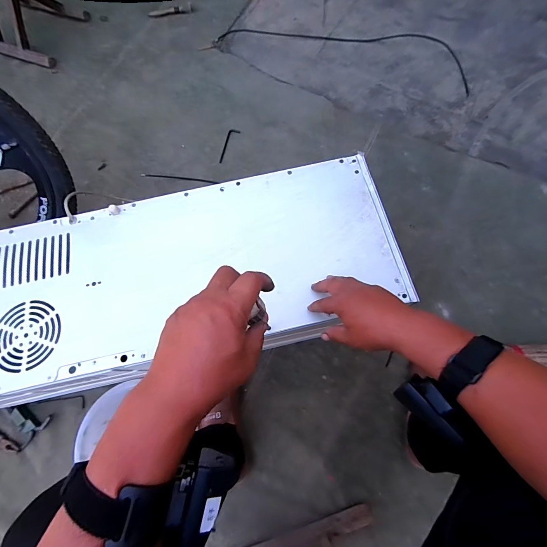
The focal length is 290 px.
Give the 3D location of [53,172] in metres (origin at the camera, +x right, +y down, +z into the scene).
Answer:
(-0.502, -0.231, 0.670)

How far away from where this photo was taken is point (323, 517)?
0.635 metres

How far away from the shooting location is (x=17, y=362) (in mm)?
485

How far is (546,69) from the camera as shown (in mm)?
983

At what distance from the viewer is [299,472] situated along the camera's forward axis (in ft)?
2.184

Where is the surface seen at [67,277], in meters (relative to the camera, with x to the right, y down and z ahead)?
(-0.365, 0.008, 0.519)

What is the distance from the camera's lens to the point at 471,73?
99.4cm

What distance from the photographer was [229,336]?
0.247m

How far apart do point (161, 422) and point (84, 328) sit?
371 millimetres

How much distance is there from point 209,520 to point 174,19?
137.2 cm

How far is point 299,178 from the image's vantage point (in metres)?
0.547

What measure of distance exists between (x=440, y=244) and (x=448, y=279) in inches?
3.93

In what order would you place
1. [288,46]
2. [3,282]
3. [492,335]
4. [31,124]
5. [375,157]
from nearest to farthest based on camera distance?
[3,282]
[31,124]
[492,335]
[375,157]
[288,46]

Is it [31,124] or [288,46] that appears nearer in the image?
[31,124]

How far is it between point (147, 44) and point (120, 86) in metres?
0.190

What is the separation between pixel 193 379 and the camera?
23.0 cm

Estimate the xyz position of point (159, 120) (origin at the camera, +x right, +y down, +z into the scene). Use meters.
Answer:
(-0.362, -0.484, 0.929)

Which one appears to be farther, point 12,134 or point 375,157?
point 375,157

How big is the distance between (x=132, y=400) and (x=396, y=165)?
91.3 centimetres

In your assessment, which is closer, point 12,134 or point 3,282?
point 3,282

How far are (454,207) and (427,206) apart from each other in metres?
0.078

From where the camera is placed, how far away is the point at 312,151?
89.8 centimetres

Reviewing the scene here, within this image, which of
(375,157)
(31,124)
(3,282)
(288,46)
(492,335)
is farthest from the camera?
(288,46)
